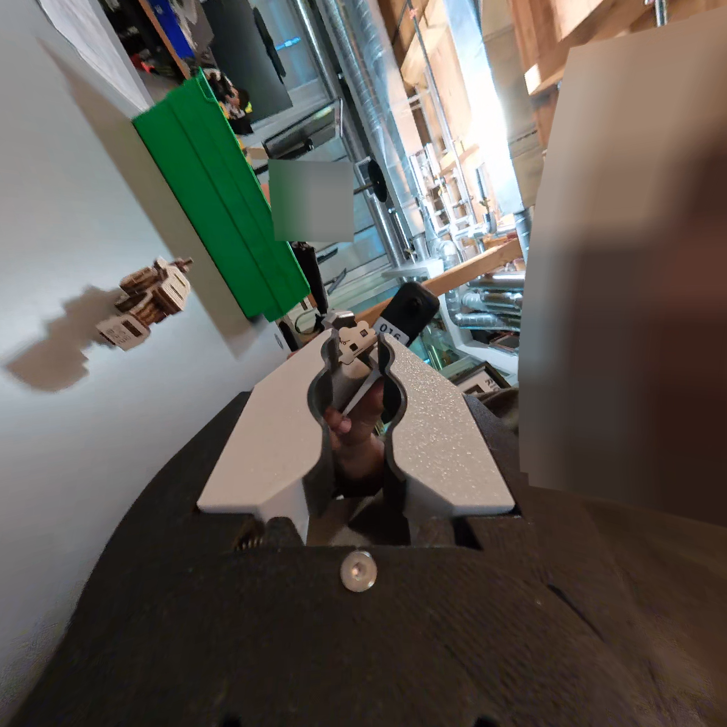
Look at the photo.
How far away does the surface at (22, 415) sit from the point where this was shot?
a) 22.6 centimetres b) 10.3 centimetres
b

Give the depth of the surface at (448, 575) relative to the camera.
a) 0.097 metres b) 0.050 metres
b

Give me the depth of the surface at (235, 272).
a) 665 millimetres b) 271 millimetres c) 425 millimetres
c

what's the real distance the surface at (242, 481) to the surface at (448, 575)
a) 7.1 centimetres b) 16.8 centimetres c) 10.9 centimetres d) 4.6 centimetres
d

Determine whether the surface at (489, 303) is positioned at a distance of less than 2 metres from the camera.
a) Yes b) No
b

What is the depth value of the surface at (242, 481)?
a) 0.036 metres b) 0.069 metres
b

